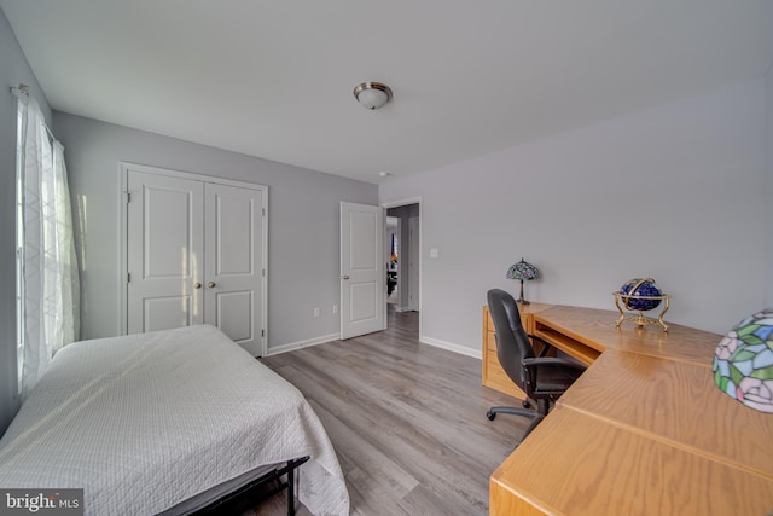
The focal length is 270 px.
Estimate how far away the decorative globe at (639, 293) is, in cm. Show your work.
Edge pixels: (619, 293), (662, 293)
Real size ≈ 27.7 cm
Size in the image = 662 - 619 = 43 px
Distance from the camera = focal length * real size / size in the image = 270 * 27.7 / 43 = 173.9 cm
